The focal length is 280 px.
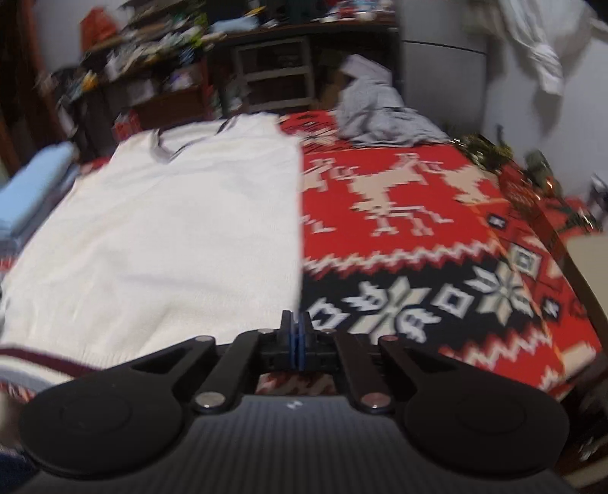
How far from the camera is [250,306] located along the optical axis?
0.19m

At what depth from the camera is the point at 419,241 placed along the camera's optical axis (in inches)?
8.62

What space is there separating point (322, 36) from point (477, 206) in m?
1.60

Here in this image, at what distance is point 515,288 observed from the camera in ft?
0.55

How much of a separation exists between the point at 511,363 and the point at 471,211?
15.9 cm

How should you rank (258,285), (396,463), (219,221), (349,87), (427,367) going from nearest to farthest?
(396,463), (427,367), (258,285), (219,221), (349,87)

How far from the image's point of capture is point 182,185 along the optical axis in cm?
33.3

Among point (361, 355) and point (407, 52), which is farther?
point (407, 52)

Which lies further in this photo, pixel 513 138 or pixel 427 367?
pixel 513 138

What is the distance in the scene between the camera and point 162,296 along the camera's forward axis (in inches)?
8.04

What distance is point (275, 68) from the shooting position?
1.47 metres

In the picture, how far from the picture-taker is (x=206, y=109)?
4.565 feet

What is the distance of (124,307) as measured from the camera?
199 millimetres

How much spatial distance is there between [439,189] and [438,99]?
133.2 cm

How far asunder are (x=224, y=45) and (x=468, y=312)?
1.49 m

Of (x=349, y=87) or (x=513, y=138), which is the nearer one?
(x=349, y=87)

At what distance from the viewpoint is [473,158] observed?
45.09 inches

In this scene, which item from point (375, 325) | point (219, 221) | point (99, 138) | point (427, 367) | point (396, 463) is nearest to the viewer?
point (396, 463)

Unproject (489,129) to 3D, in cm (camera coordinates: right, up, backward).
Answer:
(115.1, 70.5, -125.1)

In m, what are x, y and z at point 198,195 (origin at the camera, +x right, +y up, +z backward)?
(-0.109, 0.061, -0.305)

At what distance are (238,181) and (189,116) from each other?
1.48m

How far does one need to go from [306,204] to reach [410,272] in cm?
12.5

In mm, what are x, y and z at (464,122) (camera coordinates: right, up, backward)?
(967, 713, -1267)
